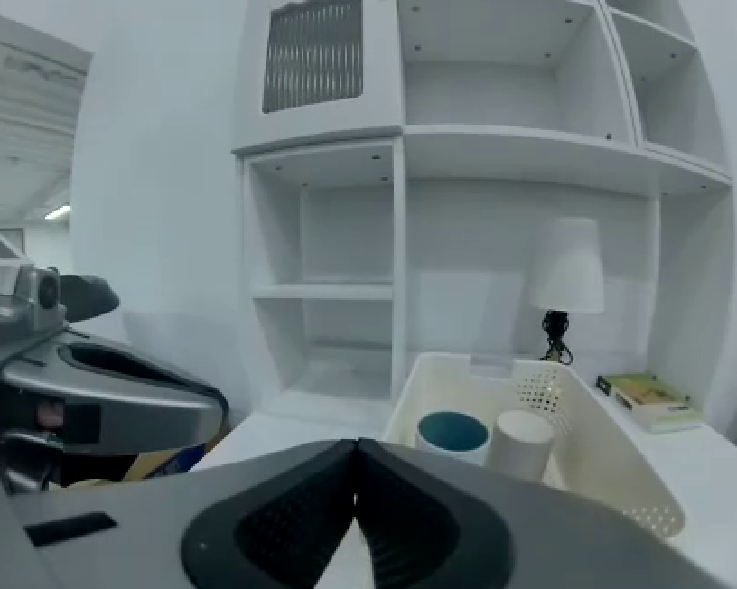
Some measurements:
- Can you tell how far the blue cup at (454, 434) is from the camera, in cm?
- 29.0 centimeters
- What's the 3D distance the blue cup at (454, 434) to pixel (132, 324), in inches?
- 48.0 inches
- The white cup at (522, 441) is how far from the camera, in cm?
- 28.1 centimeters
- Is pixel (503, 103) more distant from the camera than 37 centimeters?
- yes
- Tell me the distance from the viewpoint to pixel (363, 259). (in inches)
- 26.4 inches
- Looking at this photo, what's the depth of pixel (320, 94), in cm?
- 39.5 centimeters
